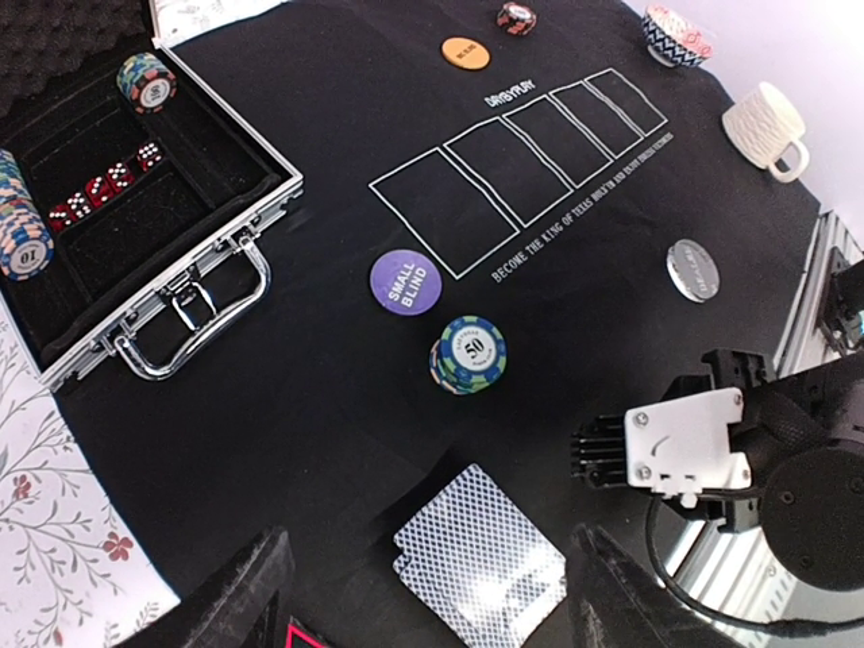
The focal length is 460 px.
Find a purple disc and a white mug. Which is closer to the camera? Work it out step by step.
Purple disc: pixel (407, 280), depth ~ 29.9 cm
White mug: pixel (763, 124), depth ~ 45.4 cm
Comparison: 29.9 < 45.4
Closer to the camera: purple disc
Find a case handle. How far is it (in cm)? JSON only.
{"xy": [142, 367], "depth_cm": 22.7}
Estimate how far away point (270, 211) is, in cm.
27.6
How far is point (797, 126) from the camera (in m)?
0.44
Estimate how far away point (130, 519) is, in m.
0.20
